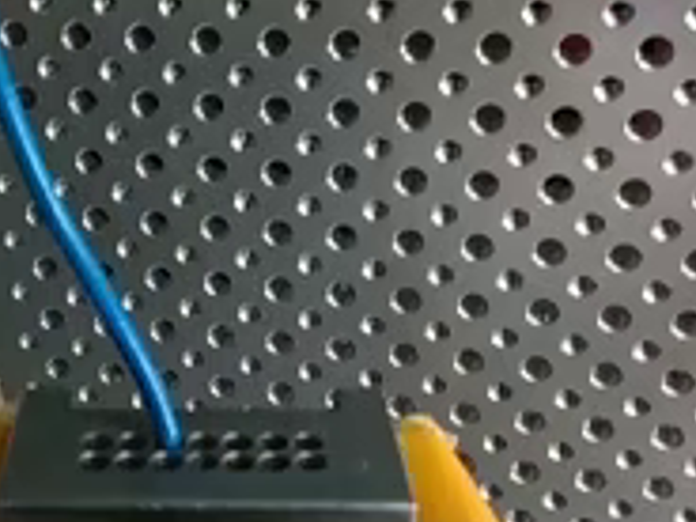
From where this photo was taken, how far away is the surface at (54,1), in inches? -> Around 12.9 in.
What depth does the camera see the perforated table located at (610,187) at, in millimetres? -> Depth: 333 mm.
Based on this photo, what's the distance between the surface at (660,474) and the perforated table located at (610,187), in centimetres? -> My estimate is 10.1 cm.
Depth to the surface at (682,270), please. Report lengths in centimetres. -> The surface at (682,270) sits about 34.2 cm away.
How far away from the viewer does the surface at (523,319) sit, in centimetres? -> The surface at (523,319) sits about 35.6 cm away.
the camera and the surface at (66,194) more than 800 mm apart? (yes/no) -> no
